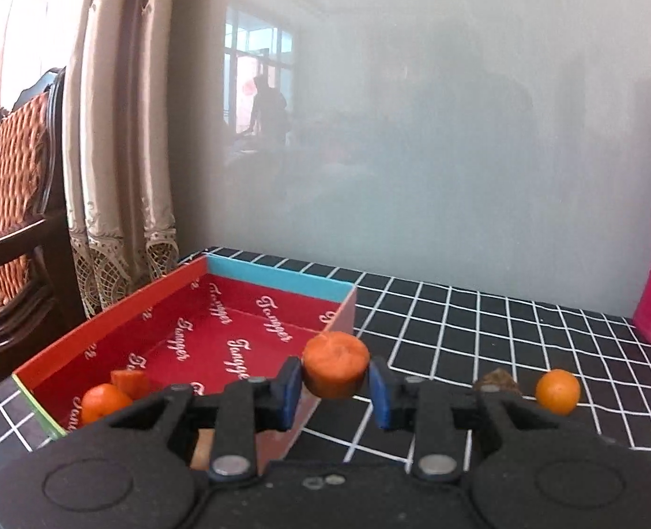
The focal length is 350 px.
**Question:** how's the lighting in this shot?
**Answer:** Daylight from the left, with hazy window reflections on the glossy wall.

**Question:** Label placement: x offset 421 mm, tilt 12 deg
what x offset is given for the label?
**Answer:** The x offset for the label is 421 mm.

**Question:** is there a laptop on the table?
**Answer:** no, no laptop there

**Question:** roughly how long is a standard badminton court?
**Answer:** about 13.4 m

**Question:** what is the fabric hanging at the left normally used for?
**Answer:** covering a window

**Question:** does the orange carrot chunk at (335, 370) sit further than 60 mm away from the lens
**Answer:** yes

